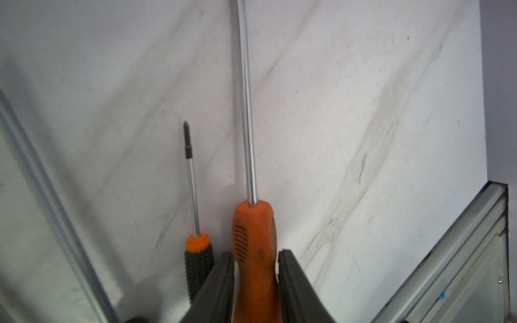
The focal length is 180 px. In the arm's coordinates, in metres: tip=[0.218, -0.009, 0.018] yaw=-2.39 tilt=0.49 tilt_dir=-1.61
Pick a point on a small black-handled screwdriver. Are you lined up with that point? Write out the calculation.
Small black-handled screwdriver: pixel (197, 262)
Where the gripper would land: (256, 262)
Error right in the image ≈ -0.030 m
Error up in the image ≈ 0.007 m
Image right, in the arm's axes = (cos(yaw), sin(yaw)) = (cos(-2.39), sin(-2.39)) = (-0.731, -0.683)
Image up, in the arm's axes = (-sin(yaw), cos(yaw)) = (0.683, -0.731)
Move = error right × image right + error up × image up = -0.030 × (-0.731, -0.683) + 0.007 × (0.683, -0.731) = (0.027, 0.015) m
Goal = tip + move = (0.218, -0.009) + (0.027, 0.015) = (0.245, 0.006) m
Distance to move = √(0.027² + 0.015²) = 0.031 m
Lined up (within 0.02 m)? 0.031 ≥ 0.02, so no
